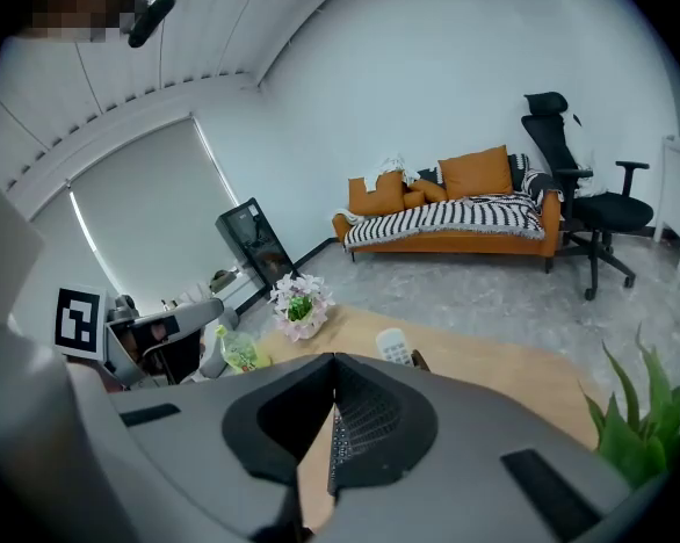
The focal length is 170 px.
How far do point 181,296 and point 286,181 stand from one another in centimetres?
190.8

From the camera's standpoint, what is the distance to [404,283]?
1.270 m

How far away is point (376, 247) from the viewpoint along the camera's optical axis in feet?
4.827

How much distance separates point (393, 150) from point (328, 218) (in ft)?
4.530

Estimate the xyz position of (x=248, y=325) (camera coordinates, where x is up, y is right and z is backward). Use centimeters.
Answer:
(-57.6, -95.7, -168.6)

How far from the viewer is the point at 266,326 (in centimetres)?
156.9

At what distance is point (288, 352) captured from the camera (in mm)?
541

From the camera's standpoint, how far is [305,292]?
1.650 feet

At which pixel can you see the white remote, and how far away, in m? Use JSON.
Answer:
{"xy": [395, 345], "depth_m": 0.301}

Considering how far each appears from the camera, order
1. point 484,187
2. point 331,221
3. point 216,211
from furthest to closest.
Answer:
point 331,221 > point 216,211 > point 484,187

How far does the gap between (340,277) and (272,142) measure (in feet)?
6.644

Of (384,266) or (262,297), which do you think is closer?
(384,266)

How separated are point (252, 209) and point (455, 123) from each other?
6.174ft

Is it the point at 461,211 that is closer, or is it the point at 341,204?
the point at 461,211

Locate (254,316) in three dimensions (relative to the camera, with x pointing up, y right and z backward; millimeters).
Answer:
(-500, -941, -1797)

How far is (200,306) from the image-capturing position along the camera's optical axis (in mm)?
158

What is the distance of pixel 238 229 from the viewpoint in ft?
4.635

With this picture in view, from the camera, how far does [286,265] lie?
1779mm
